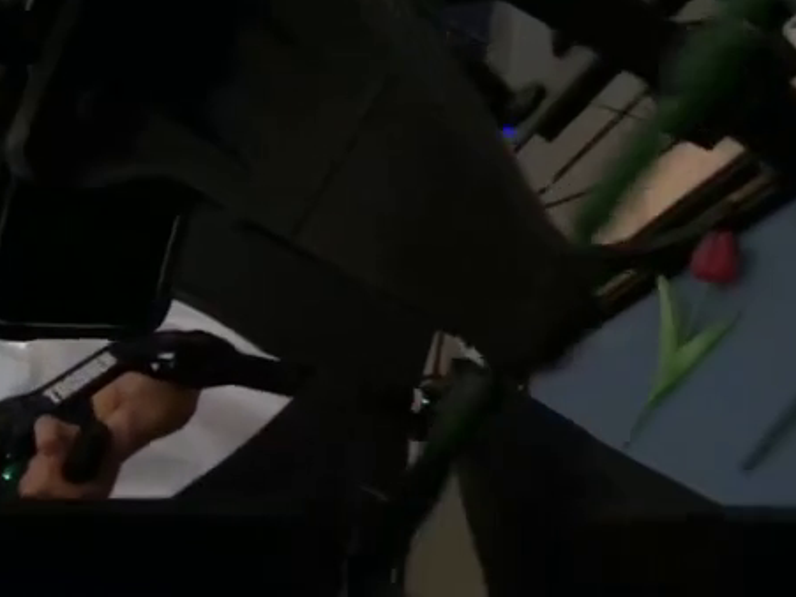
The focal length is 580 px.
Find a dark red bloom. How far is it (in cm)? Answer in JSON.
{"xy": [713, 264], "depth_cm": 48.7}
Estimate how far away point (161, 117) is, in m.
0.096
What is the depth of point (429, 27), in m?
0.080
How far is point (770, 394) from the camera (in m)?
0.419
